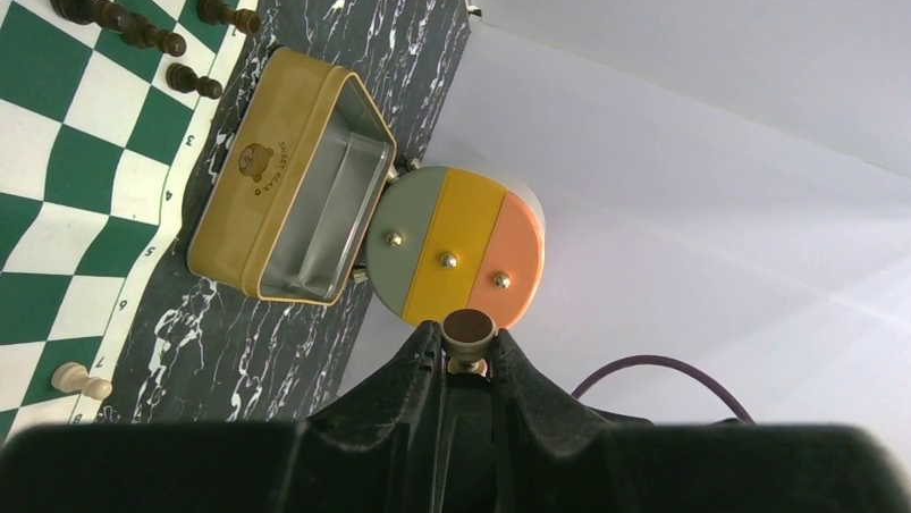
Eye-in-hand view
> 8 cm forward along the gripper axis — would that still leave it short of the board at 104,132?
Yes
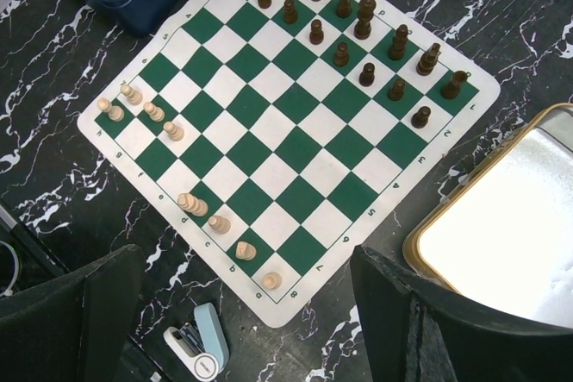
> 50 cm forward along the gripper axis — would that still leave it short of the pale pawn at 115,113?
No
